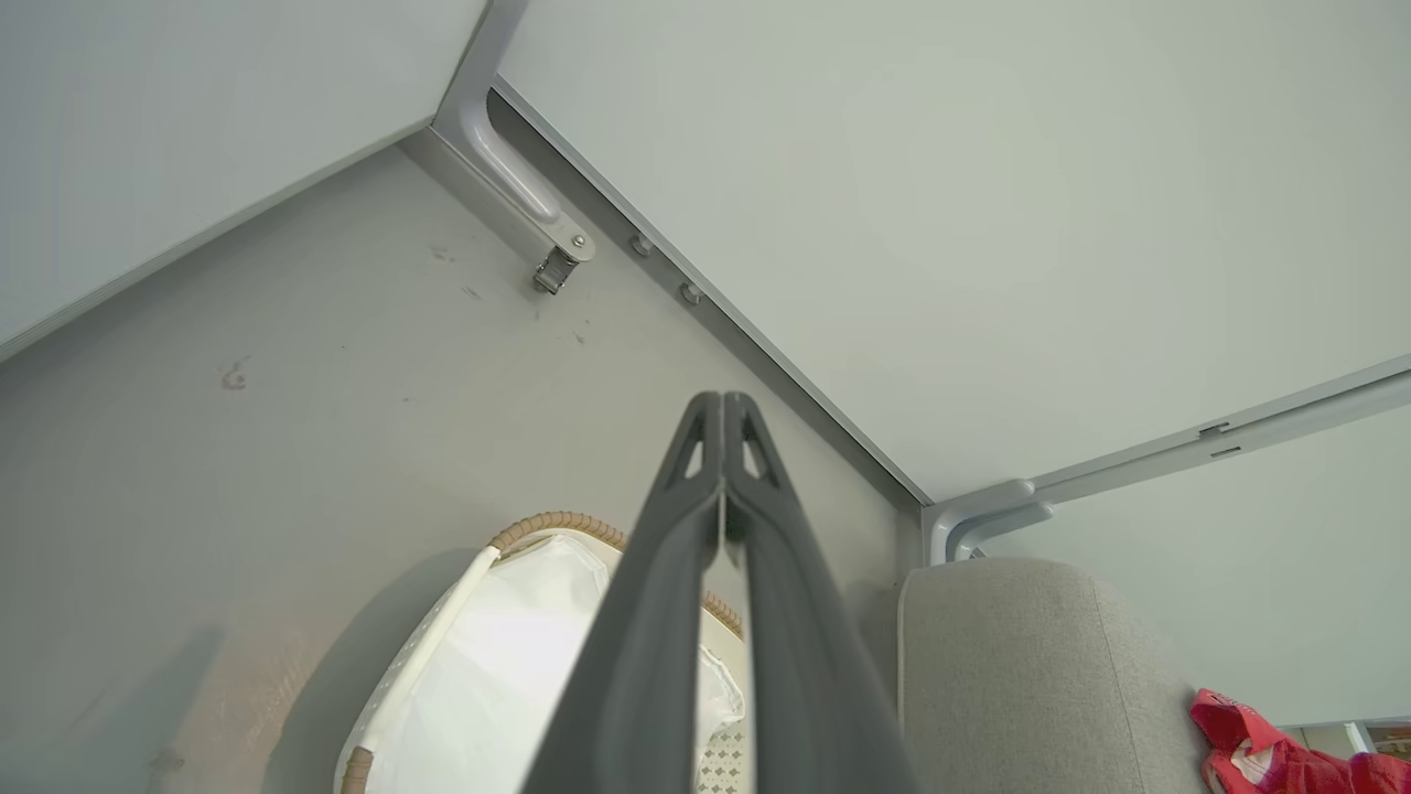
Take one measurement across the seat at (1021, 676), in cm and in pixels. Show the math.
True span ≈ 28.0 cm
Endpoints: (900, 676), (1184, 676)
Span in the image = 1184 - 900 = 284 px
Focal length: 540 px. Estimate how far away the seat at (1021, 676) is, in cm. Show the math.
Distance = focal length × true span / span in the image = 540 × 28.0 / 284 = 53.2 cm
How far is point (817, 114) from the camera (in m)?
0.561
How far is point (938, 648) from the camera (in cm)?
59.0
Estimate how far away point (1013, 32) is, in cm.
47.1
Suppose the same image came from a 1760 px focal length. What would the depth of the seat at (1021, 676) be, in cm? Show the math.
Distance = focal length × true span / span in the image = 1760 × 28.0 / 284 = 173.5 cm
